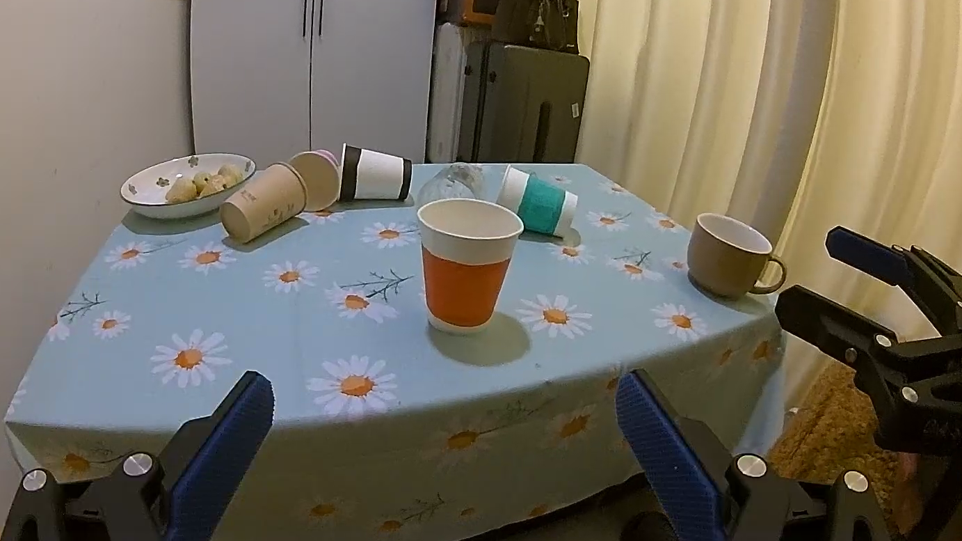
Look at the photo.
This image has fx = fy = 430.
To put the brown paper cup seen at <265, 212> dead centre, is aiming the camera a bit more to the right the correct fix? Answer: No.
If the picture were gradually cropped from its right side, which of the tan mug seen at <729, 255> or the brown paper cup seen at <265, 212> would survive longer? Answer: The brown paper cup.
Which way would you flick the black-banded cup seen at <374, 172>, right or left from the camera's view, to shrink its gap to the tan mug seen at <729, 255>? Answer: Right.
Someone named the side of the teal-sleeved cup seen at <538, 202> that the pink-based cup seen at <317, 179> is on and got it wrong. Which side did they name, left or right? Answer: Right.
For the pink-based cup seen at <317, 179> to come early in a sideways sweep across the picture, which side should the sweep start on, left or right? Answer: Left.
